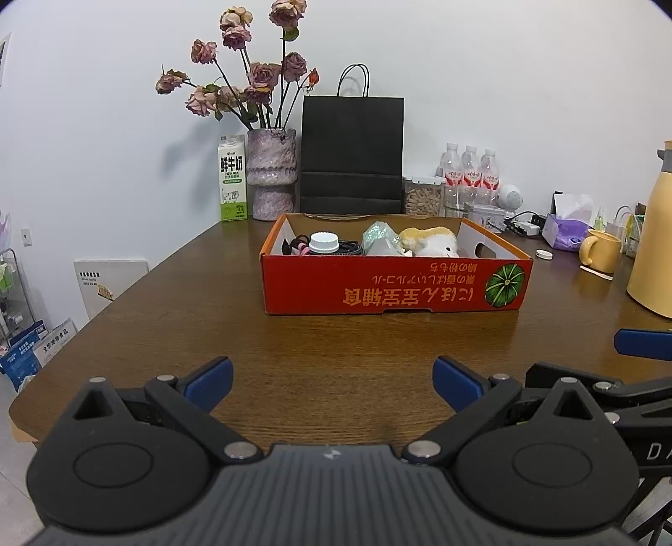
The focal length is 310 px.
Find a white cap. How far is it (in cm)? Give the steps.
Position in the image: (323, 241)
Edge pixels: (309, 242), (338, 242)
Span in the image = 338 - 309 = 29 px
Physical span ≈ 4.0 cm
Depth = focal length × physical span / span in the image = 310 × 4.0 / 29 = 42.8 cm
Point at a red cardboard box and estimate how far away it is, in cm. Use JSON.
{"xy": [488, 277], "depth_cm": 34.7}
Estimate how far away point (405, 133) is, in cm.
81.6
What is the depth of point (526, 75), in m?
0.70
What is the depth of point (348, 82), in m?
0.76
